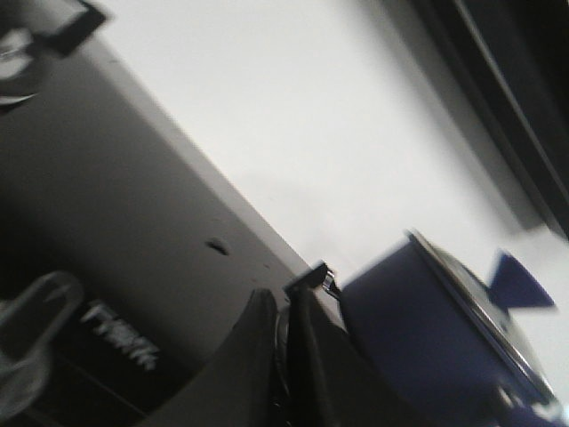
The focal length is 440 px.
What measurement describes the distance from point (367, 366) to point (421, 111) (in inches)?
21.14

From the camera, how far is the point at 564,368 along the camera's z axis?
76.2 centimetres

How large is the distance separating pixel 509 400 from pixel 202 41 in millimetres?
464

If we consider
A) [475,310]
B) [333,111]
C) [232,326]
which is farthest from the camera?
[333,111]

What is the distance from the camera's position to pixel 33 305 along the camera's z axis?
153 millimetres

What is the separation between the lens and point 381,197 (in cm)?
61.3

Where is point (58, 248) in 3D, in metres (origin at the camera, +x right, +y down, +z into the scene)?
(-0.124, 0.029, 0.241)

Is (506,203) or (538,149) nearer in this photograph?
(538,149)

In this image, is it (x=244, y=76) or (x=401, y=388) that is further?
(x=244, y=76)

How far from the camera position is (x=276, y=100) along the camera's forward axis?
55.2 cm

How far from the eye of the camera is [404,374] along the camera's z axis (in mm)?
294

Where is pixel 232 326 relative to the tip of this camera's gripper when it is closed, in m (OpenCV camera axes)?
(-0.040, 0.067, 0.221)

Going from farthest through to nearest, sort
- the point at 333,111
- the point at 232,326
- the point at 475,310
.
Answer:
the point at 333,111 → the point at 232,326 → the point at 475,310

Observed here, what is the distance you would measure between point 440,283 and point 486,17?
0.307 meters

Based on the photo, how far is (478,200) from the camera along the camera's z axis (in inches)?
24.65

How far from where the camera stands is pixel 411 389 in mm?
293

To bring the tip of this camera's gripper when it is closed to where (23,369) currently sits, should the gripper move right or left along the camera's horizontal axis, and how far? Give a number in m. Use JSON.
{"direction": "left", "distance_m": 0.092}

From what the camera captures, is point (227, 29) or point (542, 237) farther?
point (542, 237)

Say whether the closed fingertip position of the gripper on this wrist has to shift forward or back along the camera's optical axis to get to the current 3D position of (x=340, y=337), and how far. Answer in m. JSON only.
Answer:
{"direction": "back", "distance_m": 0.028}

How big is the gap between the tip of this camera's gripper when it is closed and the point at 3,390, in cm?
11.1

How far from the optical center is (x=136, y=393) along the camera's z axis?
0.717 feet

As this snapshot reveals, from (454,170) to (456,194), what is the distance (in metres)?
0.037

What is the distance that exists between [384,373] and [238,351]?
0.813 ft

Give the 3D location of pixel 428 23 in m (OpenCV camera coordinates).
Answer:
(0.158, -0.189, 0.486)

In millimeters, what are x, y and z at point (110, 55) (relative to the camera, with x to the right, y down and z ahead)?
(-206, -165, 522)

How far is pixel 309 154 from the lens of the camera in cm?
58.1

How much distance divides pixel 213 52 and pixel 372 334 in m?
0.377
